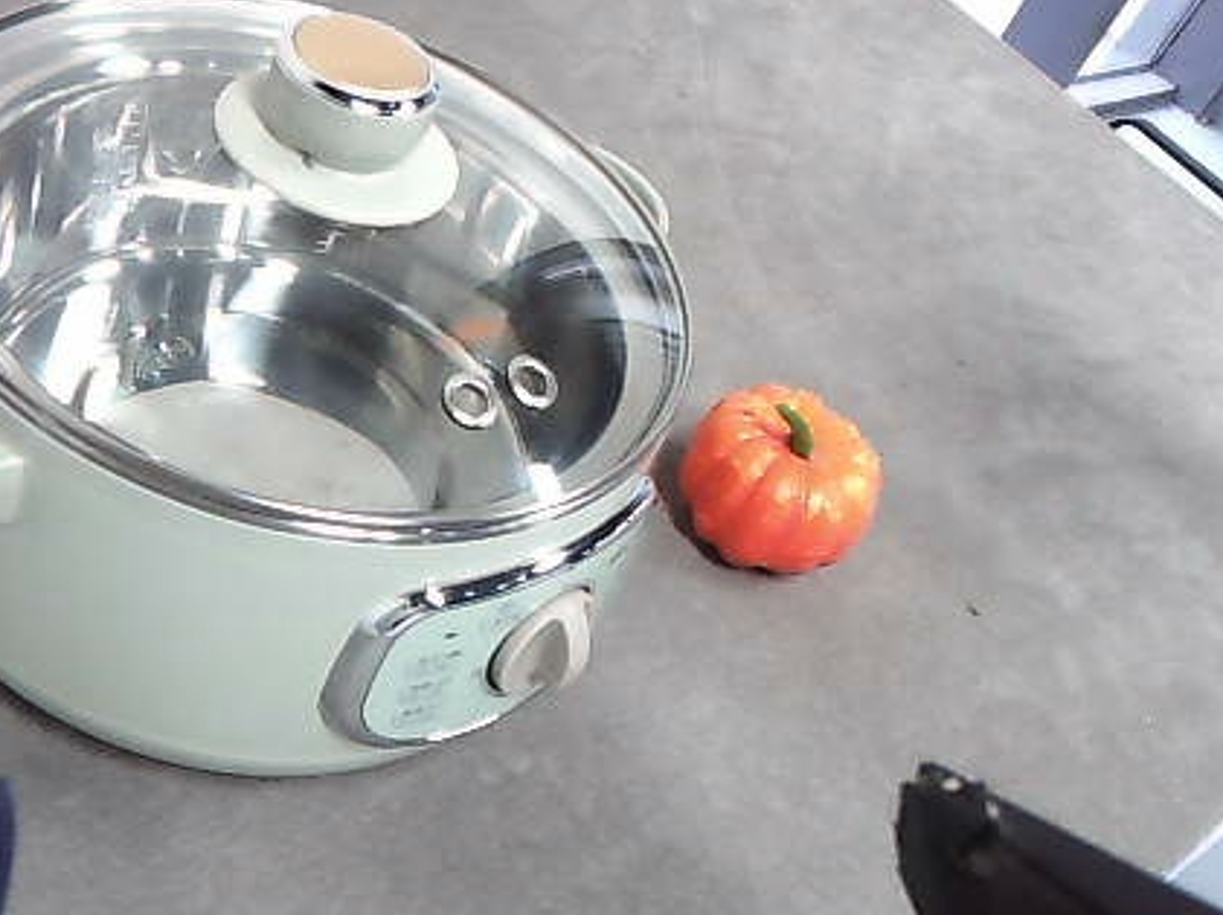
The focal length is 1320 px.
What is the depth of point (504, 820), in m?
0.45
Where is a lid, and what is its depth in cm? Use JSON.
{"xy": [393, 341], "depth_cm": 51.4}
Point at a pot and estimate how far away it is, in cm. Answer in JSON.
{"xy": [277, 344], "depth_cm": 52.1}
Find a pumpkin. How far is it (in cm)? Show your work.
Position in the image: (779, 474)
Endpoints: (701, 427), (858, 542)
Size in pixels = √((858 − 701)² + (542 − 427)²) = 195 px
Real size ≈ 8.1 cm
Distance from the camera = focal length × real size ÷ size in pixels = 1320 × 8.1 ÷ 195 = 54.8 cm
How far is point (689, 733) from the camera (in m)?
0.50
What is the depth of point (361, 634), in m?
0.35
